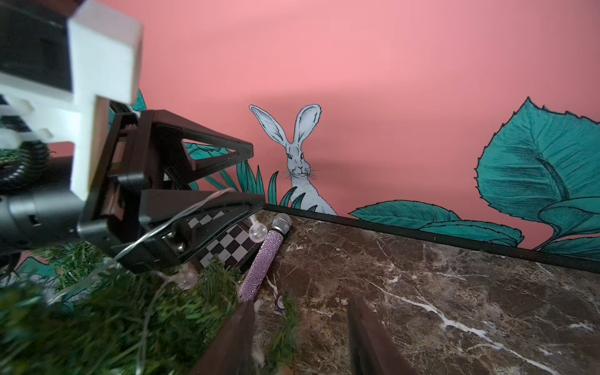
Query: Measure the sideways offset of the glittery purple microphone seen at [262, 259] from the jaws. (Unit: inches) No need to be exact.
Result: left 3
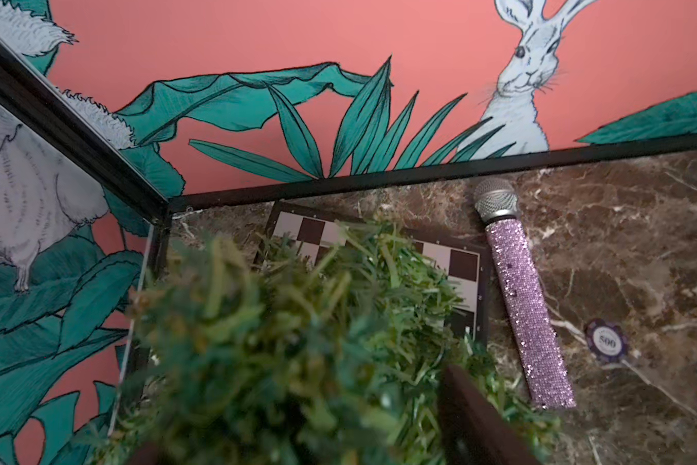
Query: Measure the sideways offset of the poker chip seen at [606, 340] from the jaws. (Unit: inches) No need to be exact.
Result: right 12
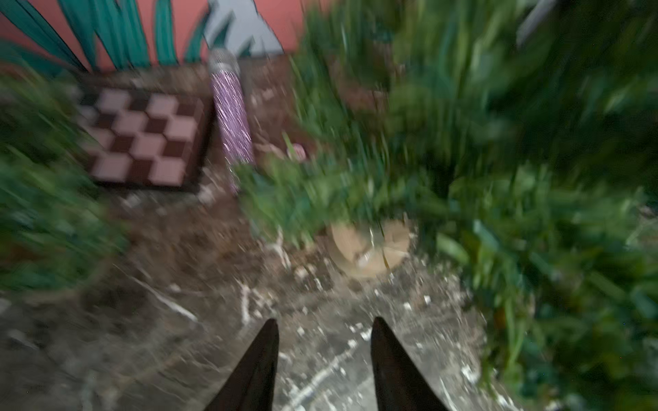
Query: Measure the sideways offset of the purple glitter tube seen at [231, 117] from the jaws. (Unit: inches) No need to be exact.
Result: left 5
